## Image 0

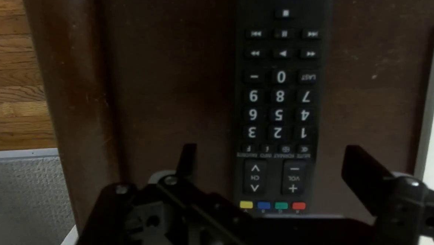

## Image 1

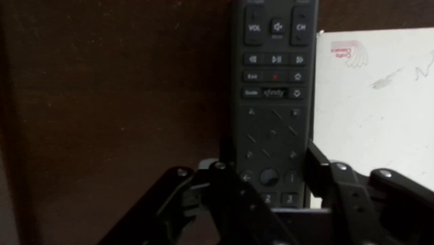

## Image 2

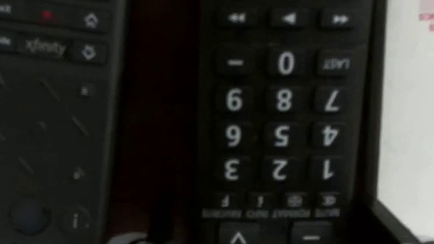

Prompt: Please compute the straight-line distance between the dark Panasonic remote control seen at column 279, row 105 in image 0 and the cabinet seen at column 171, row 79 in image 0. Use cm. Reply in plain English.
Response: About 8.1 centimetres apart.

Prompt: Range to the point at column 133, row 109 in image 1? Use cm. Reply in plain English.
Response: 18.7 centimetres, roughly.

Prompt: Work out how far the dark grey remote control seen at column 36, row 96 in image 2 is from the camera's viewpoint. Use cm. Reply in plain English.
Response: It's roughly 13.5 centimetres from the lens.

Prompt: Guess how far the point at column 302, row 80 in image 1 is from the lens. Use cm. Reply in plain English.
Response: Estimated at 13.8 centimetres.

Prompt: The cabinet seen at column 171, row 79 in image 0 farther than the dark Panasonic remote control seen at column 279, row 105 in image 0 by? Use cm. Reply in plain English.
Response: 3.9 centimetres behind.

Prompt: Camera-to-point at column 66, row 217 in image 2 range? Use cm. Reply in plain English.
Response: The depth is 13.8 centimetres.

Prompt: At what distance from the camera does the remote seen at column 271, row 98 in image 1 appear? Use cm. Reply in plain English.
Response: I'd estimate 14.0 centimetres.

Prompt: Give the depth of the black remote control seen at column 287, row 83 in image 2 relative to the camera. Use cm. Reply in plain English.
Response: It's roughly 14.0 centimetres from the lens.

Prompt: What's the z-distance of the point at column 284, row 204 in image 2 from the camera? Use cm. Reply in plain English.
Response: Approximately 14.5 centimetres.

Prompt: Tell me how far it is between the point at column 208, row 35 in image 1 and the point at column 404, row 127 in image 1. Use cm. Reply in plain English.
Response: My estimate is 16.4 centimetres.

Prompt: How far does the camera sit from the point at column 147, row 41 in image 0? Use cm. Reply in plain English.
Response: The camera is 18.6 centimetres from the point at column 147, row 41 in image 0.

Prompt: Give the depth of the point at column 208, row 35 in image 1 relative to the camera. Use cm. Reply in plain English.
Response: Somewhere near 17.6 centimetres.

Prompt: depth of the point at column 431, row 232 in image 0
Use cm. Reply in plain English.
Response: About 11.3 centimetres.

